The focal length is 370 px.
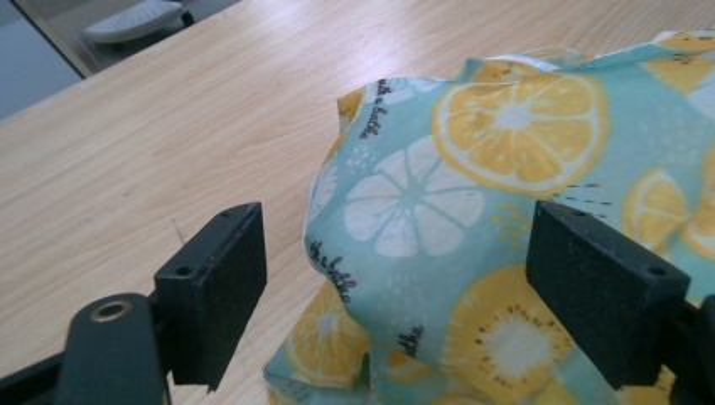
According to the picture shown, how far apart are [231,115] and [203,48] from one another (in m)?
0.13

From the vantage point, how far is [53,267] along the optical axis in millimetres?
262

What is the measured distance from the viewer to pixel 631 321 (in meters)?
0.06

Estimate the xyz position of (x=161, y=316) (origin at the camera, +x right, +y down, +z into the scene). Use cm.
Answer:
(-3.6, 2.1, 6.7)

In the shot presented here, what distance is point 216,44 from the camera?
1.321 ft

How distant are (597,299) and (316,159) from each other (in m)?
0.23

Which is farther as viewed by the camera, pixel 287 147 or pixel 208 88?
pixel 208 88

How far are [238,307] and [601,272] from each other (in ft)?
0.25

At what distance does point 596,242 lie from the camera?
7.2 centimetres

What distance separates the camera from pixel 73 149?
0.34m

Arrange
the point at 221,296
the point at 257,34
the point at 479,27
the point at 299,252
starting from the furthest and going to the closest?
the point at 257,34
the point at 479,27
the point at 299,252
the point at 221,296

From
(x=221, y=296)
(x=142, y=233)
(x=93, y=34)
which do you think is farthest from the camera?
(x=93, y=34)

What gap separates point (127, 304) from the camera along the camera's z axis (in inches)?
2.51

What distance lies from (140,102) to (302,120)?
181 millimetres

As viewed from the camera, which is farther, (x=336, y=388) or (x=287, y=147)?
(x=287, y=147)

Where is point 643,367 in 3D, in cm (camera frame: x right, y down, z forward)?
(5.1, 2.9, 6.5)

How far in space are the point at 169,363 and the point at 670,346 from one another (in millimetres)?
90

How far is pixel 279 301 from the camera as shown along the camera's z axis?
219 millimetres

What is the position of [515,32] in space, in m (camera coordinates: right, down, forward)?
(0.144, -0.156, 0.334)

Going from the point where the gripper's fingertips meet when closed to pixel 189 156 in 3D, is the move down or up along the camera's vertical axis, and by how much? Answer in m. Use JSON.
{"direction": "up", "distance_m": 0.047}

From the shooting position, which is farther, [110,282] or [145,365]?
[110,282]

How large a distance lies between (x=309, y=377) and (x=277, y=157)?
169 millimetres

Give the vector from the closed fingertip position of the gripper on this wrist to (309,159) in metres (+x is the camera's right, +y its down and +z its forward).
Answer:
(-0.047, -0.041, 0.169)

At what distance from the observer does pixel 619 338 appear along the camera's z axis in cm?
6.7

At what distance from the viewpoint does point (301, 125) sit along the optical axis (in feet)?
1.01

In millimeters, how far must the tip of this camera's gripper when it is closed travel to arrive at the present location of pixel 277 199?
165

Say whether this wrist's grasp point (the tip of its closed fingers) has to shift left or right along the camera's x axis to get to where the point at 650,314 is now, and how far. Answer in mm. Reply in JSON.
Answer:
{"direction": "right", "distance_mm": 40}
